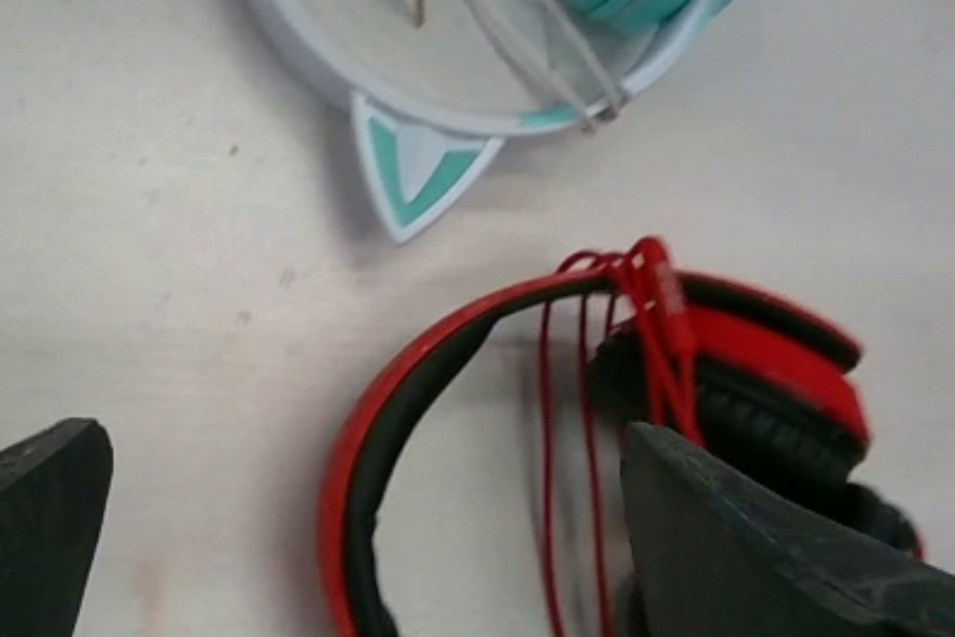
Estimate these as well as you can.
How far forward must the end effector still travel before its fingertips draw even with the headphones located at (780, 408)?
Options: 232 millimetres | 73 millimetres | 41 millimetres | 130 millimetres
73 millimetres
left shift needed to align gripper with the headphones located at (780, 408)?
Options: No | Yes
No
